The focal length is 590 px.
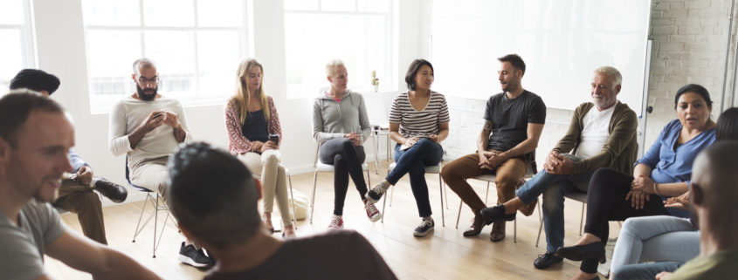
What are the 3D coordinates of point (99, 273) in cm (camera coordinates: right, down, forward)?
(-70, 35, 153)

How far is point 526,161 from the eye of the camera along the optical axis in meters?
3.88

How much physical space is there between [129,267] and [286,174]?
96.5 inches

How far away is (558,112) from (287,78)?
2.62 m

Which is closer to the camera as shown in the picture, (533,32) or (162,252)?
(162,252)

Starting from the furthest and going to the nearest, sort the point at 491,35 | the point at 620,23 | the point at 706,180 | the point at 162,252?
the point at 491,35 → the point at 620,23 → the point at 162,252 → the point at 706,180

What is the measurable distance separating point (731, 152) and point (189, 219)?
1.23 m

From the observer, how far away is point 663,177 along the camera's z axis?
3041 millimetres

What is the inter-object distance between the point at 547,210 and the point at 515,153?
527 millimetres

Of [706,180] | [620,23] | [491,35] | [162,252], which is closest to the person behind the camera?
[706,180]

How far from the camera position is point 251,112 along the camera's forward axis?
4074 millimetres

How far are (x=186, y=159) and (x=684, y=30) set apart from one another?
441cm

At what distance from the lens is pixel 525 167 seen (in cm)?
381

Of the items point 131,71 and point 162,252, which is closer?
point 162,252

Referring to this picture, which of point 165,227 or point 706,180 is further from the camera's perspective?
point 165,227

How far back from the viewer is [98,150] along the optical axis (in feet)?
15.1

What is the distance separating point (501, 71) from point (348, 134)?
115 centimetres

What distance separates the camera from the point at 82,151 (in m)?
4.53

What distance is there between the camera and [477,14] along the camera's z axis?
586 centimetres

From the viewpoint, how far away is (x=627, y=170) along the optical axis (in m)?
3.42

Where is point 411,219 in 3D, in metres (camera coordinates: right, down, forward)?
(0.32, 0.59, 4.34)

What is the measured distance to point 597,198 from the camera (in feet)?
9.97

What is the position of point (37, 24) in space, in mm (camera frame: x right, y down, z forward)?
(-2360, -820, 4195)
